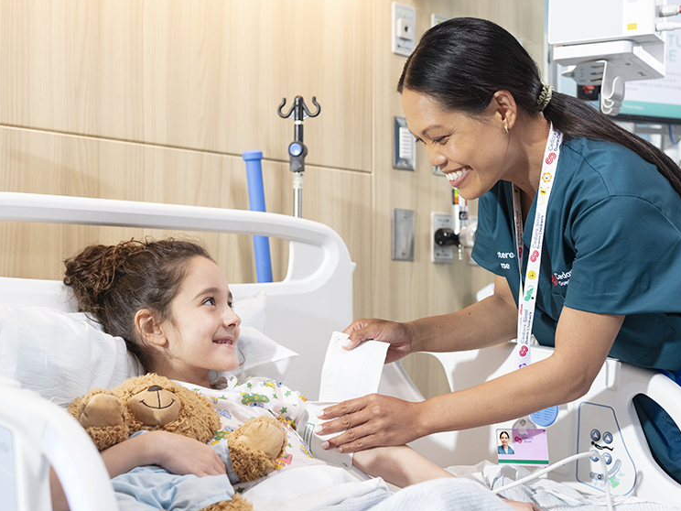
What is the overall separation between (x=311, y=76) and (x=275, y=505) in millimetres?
1426

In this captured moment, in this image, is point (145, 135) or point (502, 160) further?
point (145, 135)

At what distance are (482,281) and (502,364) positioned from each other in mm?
931

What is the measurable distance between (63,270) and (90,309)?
433mm

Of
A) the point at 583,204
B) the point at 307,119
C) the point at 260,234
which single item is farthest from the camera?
the point at 307,119

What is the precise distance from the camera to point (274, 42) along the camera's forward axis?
2.05 m

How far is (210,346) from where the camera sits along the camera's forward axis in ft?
4.18

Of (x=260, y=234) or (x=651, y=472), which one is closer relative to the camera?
(x=651, y=472)

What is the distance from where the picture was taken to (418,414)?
1.17 metres

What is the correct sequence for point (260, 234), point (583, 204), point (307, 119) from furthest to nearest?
point (307, 119), point (260, 234), point (583, 204)

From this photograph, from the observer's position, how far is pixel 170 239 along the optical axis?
1479mm

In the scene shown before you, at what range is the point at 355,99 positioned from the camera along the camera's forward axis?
2.21 m

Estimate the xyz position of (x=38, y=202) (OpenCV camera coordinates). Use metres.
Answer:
(-0.51, -0.09, 1.28)

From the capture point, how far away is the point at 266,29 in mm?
2035

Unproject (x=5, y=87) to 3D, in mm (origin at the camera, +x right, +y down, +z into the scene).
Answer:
(-722, -362, 1643)

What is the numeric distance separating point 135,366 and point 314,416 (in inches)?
12.7

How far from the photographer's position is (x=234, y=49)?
6.47 ft

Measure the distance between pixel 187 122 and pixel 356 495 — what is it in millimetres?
1216

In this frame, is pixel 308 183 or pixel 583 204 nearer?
pixel 583 204

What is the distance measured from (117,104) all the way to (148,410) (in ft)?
3.26

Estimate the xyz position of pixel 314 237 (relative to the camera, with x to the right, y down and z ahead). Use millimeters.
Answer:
(-57, -39, 1632)

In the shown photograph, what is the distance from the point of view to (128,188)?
1.80 m

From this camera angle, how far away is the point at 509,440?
1.32 m
